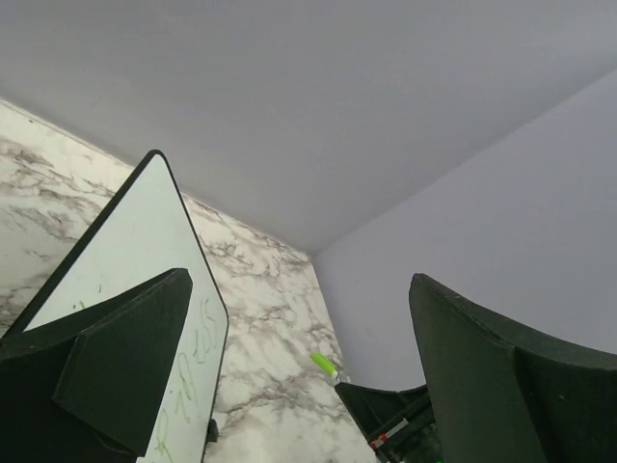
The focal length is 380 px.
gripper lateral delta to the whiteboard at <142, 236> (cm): 15.6 left
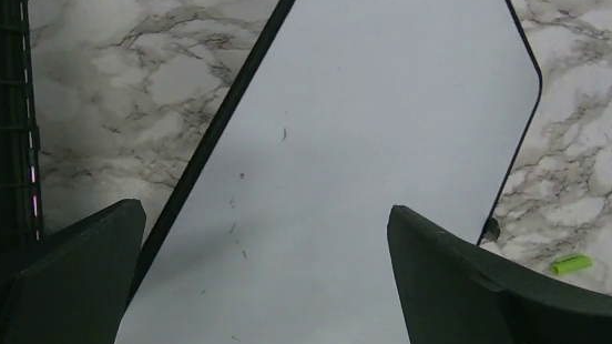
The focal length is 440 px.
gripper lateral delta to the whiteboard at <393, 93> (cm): 7.7 right
